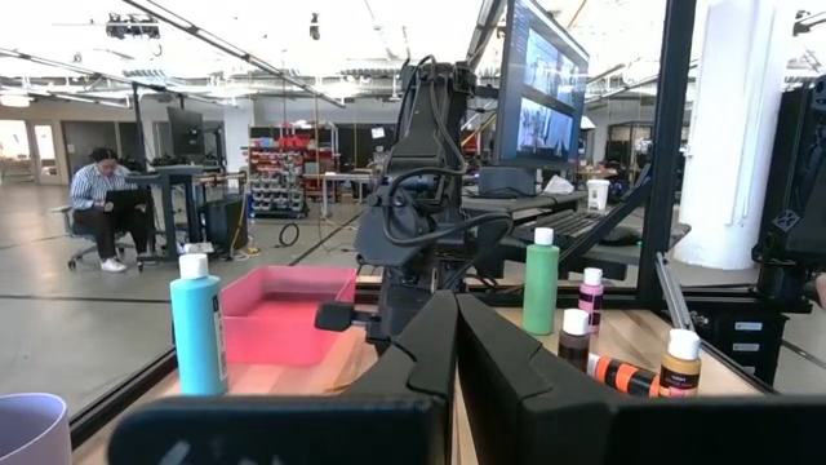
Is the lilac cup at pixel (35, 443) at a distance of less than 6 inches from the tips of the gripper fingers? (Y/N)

N

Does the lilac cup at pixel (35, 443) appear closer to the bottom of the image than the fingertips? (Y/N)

Y.

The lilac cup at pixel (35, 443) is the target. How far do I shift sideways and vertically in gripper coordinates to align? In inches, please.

To line the gripper up with the lilac cup at pixel (35, 443) in its own frame, it should move 8.1 inches to the left and 4.6 inches down.

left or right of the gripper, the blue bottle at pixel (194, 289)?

The answer is left.

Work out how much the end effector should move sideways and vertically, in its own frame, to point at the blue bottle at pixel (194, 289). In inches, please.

Move the gripper 9.6 inches to the left and 5.7 inches down.

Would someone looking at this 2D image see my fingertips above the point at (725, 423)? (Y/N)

Y.

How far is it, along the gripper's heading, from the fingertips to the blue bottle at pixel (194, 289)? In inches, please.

About 11.5 inches.

